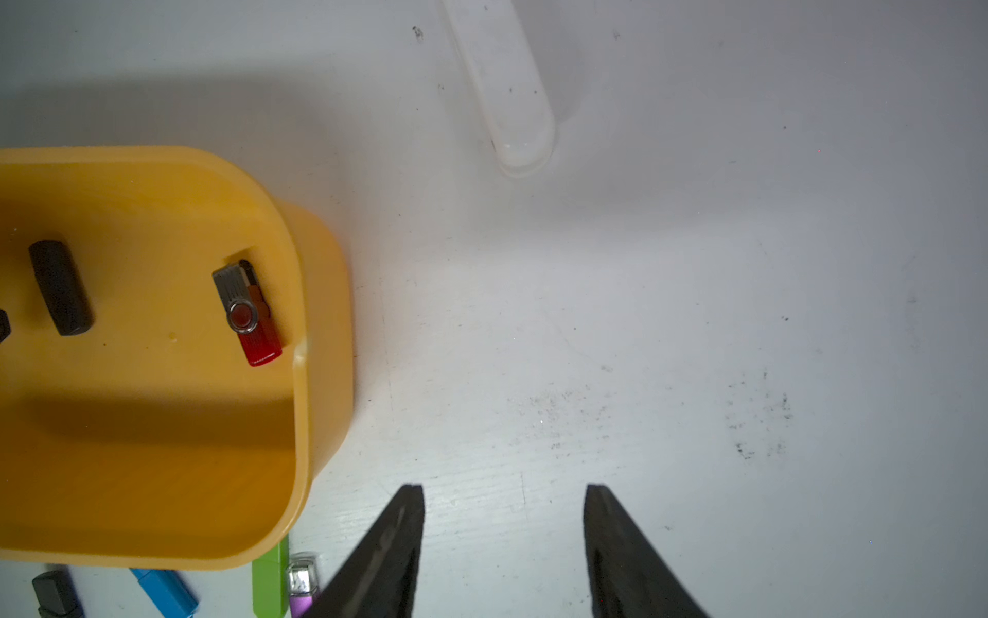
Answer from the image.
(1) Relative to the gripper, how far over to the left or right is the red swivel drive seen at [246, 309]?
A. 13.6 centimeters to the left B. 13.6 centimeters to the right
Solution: A.
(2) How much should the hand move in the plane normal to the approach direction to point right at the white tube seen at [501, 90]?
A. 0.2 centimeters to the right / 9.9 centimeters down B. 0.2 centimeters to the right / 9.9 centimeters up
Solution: B.
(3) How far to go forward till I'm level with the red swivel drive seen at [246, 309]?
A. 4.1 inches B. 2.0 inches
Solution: A.
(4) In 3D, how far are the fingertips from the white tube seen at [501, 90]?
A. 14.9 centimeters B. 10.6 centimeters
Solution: A.
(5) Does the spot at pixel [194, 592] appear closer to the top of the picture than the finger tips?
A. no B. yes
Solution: A.
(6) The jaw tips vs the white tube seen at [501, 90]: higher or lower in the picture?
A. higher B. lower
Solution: B.
